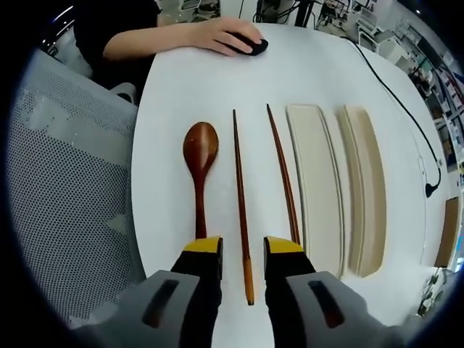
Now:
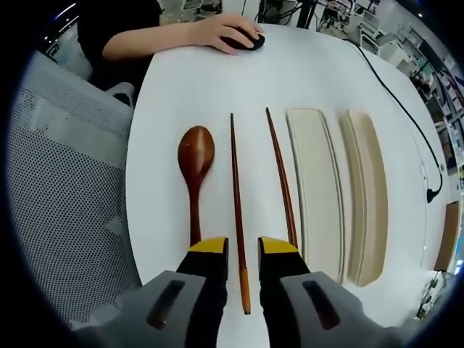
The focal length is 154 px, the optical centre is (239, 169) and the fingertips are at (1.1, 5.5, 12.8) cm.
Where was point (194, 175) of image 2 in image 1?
[199, 169]
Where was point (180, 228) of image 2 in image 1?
[186, 222]
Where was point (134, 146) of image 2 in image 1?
[139, 143]
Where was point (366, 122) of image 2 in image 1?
[363, 117]
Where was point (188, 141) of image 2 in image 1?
[193, 136]
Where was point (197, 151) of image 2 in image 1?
[201, 145]
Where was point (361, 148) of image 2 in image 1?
[358, 142]
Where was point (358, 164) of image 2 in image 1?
[356, 158]
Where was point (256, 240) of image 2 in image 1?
[262, 238]
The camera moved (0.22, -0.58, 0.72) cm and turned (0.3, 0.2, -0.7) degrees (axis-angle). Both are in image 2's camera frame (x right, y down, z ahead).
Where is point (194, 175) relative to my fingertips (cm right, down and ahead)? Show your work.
Same point in image 1: (199, 169)
Lens distortion: small
Corrected for the turn = (199, 169) rotated by (-0.3, -0.2, 0.7) degrees = (198, 169)
Disparity in y = 169 - 175 = -6 px, too small to triangulate
Estimated depth ~ 14.7 cm
Right of the camera ~ -4.5 cm
Down from the camera ~ 0.6 cm
Offset = (right, down, depth) - fingertips = (-4.5, 0.6, 14.7) - (1.1, 5.5, 12.8) = (-5.6, -4.9, 1.9) cm
Would the fingertips close on that exact spot? no
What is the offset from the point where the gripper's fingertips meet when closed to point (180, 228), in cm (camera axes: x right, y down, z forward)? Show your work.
Same point in image 1: (186, 222)
Lens distortion: small
Corrected for the turn = (186, 222) rotated by (-0.3, -0.2, 0.7) degrees = (185, 222)
Disparity in y = 222 - 228 = -6 px, too small to triangulate
Estimated depth ~ 14.1 cm
Right of the camera ~ -6.0 cm
Down from the camera ~ 6.0 cm
Offset = (right, down, depth) - fingertips = (-6.0, 6.0, 14.1) - (1.1, 5.5, 12.8) = (-7.1, 0.5, 1.3) cm
Would the fingertips close on that exact spot? no
